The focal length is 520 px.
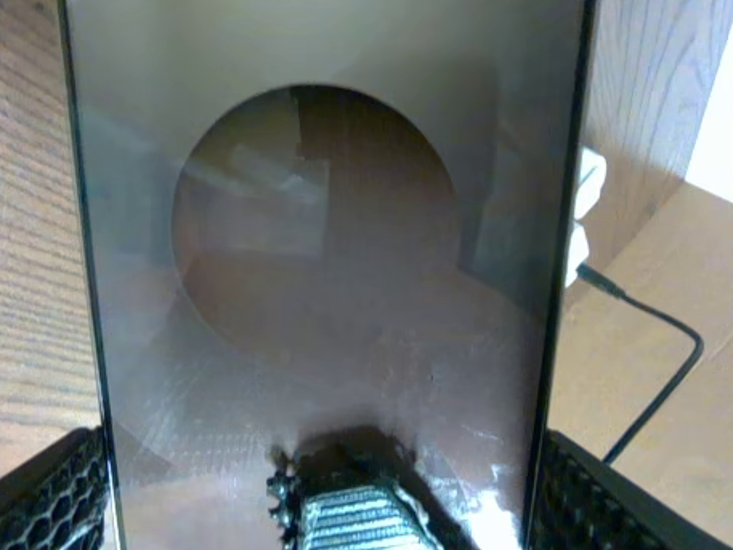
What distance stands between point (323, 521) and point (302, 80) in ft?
0.223

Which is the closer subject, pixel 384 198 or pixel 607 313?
pixel 384 198

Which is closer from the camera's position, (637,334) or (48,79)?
(48,79)

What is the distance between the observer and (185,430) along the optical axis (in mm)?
86

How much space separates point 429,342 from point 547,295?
0.020m

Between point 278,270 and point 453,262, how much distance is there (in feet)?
0.089

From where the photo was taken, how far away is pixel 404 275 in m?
0.082

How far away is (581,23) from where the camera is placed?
0.074 m

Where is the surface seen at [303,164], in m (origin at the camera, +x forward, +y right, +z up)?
(0.077, -0.009, 0.016)

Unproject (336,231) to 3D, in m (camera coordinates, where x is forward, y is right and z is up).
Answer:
(0.080, -0.005, 0.007)

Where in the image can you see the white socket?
[587,191]

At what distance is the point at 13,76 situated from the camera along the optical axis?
5.00 inches

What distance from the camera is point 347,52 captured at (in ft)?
0.239

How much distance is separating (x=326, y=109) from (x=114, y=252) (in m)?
0.039

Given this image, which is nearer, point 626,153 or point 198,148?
point 198,148

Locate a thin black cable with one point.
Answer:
(679, 376)

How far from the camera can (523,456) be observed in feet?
0.294

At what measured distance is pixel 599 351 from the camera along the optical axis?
0.753 metres

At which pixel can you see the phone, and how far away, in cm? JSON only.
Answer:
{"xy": [318, 278], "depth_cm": 8.1}

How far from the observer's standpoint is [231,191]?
3.03 inches
